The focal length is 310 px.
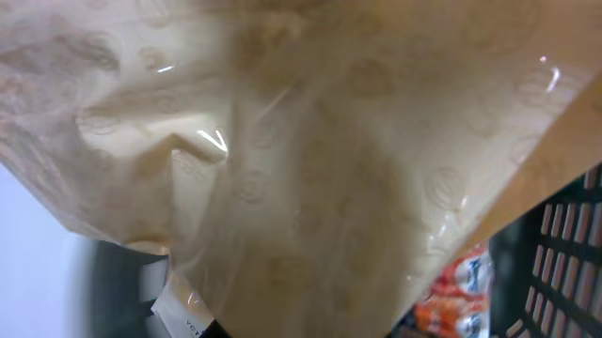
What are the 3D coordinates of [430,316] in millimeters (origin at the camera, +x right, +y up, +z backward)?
(111, -127, -262)

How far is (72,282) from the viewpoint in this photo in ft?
0.736

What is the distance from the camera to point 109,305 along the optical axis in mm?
214

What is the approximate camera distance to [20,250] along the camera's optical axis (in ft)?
0.742

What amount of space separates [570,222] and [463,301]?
0.095 m

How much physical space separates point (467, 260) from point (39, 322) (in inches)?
12.47

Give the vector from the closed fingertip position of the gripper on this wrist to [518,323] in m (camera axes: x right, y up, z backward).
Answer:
(0.184, -0.096, -0.159)

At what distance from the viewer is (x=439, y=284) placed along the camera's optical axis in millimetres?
241

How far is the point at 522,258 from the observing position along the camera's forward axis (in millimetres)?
272

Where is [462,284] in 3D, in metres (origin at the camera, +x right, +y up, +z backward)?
(0.123, -0.088, -0.232)

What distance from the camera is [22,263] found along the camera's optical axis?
226 mm

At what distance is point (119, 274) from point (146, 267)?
0.058 feet

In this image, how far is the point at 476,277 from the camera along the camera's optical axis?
22.7cm

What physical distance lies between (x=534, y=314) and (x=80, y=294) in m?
0.346

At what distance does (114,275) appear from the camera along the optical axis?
0.719 ft

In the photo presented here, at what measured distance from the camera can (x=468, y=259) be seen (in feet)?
0.735

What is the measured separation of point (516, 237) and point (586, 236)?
0.299ft

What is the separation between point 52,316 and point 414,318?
0.291 m

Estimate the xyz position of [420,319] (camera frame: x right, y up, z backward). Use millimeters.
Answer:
(106, -133, -269)
